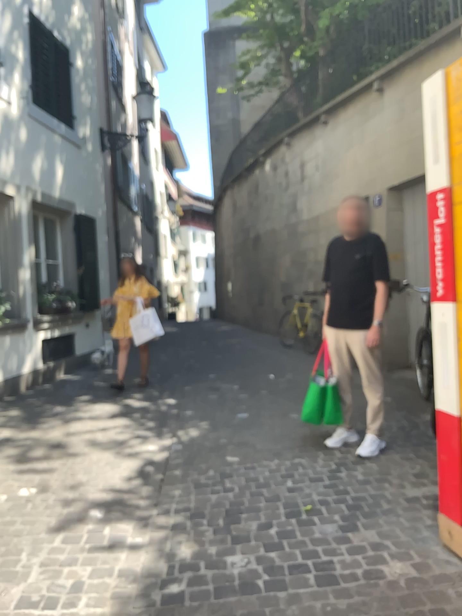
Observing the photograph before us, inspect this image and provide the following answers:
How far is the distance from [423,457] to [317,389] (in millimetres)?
920

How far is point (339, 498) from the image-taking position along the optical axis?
3.03 metres

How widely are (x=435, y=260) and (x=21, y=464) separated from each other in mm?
3209

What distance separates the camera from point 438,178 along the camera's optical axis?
2.26 metres

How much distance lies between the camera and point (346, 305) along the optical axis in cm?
375

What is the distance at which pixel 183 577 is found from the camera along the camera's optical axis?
234 cm

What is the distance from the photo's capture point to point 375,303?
3750 mm

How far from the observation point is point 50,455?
4078mm

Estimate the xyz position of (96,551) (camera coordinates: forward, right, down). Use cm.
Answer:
(260, -68, 122)

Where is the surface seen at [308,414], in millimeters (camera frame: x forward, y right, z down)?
(4082, 595, 843)

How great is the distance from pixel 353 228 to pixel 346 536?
2.11 metres

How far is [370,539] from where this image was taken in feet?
8.36

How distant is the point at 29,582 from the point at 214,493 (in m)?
1.20

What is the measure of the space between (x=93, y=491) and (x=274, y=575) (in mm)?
1510

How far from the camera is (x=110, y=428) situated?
483 centimetres

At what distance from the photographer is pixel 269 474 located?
347cm

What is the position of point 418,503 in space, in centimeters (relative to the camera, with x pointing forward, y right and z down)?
(288, 103, 109)
